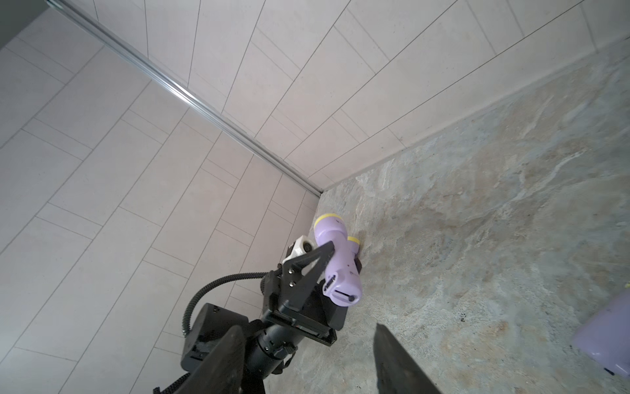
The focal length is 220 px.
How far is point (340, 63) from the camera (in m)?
0.495
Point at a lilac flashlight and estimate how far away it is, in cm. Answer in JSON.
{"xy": [342, 289], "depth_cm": 23.2}
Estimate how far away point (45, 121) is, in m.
0.556
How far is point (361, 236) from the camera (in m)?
0.582
